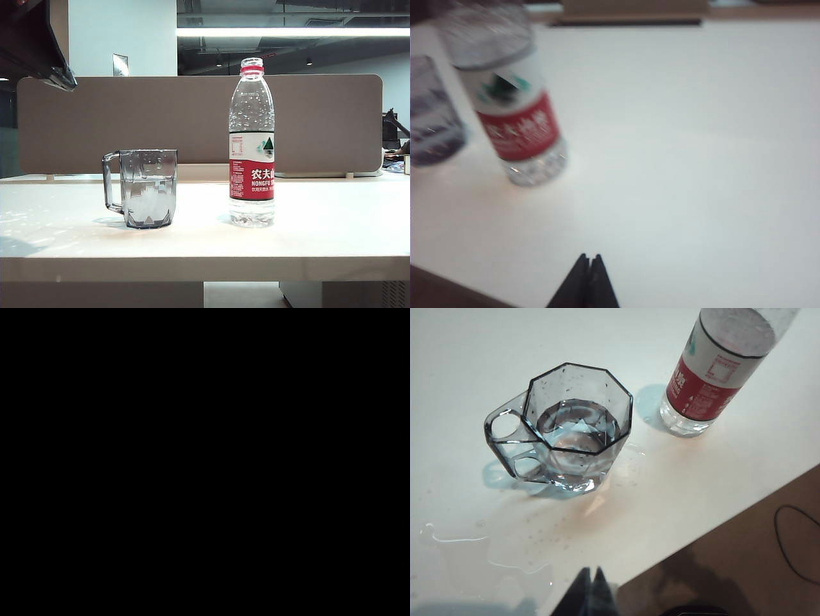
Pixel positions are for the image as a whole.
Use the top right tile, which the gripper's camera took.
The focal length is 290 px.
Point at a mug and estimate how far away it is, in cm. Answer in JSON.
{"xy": [432, 115], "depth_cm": 30.8}
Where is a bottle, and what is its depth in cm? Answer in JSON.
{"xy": [516, 115], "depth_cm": 21.7}
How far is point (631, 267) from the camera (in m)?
0.204
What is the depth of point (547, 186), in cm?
28.0
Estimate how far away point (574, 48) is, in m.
0.572
